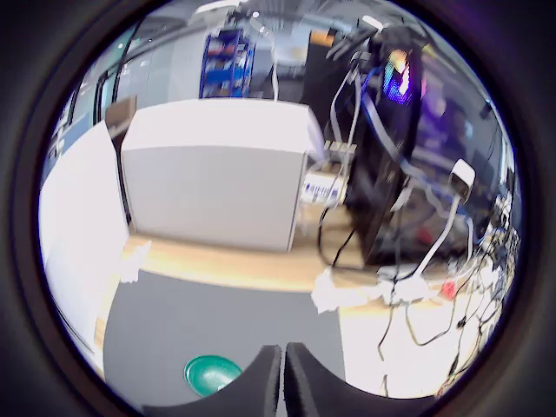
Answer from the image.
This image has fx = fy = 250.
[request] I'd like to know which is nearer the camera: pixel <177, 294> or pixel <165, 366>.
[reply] pixel <165, 366>
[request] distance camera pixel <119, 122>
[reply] ~63.8 inches
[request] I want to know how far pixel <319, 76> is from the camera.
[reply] ~15.5 inches
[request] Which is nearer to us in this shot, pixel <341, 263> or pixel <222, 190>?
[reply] pixel <222, 190>
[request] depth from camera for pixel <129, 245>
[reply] ~16.2 inches
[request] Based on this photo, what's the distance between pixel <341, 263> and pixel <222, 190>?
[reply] ~9.9 inches
